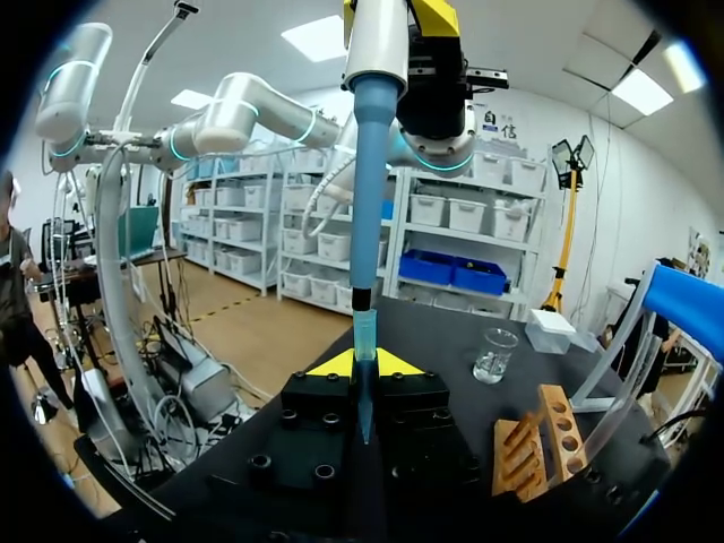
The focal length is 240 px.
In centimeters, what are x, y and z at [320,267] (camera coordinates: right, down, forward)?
(-49.5, 3.3, 252.7)

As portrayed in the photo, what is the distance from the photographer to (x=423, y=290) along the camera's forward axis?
216.6 centimetres

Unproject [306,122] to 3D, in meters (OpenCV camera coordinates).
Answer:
(-0.157, -0.366, 0.526)

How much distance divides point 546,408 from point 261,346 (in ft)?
5.831

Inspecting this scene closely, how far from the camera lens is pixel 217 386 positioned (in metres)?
0.778

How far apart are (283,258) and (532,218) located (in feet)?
8.460

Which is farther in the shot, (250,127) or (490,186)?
(490,186)

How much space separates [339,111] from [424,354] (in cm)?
283.6

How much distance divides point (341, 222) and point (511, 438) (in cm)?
247.9

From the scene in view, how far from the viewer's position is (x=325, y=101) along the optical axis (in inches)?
96.42

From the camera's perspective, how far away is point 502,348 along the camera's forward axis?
31.8cm

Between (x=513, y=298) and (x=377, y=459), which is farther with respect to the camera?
(x=513, y=298)

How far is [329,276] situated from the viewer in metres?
2.366

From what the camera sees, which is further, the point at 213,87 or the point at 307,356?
the point at 213,87

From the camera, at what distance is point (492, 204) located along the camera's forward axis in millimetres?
1915

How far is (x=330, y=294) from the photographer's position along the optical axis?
216.1cm

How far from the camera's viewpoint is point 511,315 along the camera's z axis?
195.0 cm
